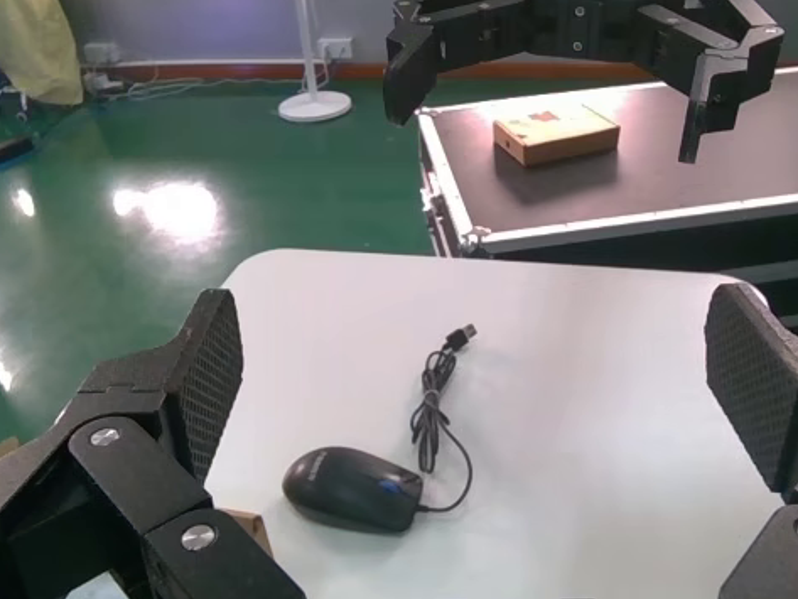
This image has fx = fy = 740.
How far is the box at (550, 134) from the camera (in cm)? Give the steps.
True span: about 26.0 cm
Opposite edges: (497, 145), (613, 122)
Apparent span = sqrt((613 - 497)^2 + (145 - 122)^2) = 118 px
Distance from the camera = focal length * true span / apparent span = 740 * 26.0 / 118 = 163.1 cm
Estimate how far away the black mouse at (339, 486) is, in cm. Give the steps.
True span: about 10.2 cm
Opposite edges: (287, 473), (418, 506)
Apparent span = sqrt((418 - 287)^2 + (506 - 473)^2) = 135 px
Distance from the camera = focal length * true span / apparent span = 740 * 10.2 / 135 = 55.9 cm
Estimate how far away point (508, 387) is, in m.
0.68
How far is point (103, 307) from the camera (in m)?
2.00
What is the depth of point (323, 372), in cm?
69.0
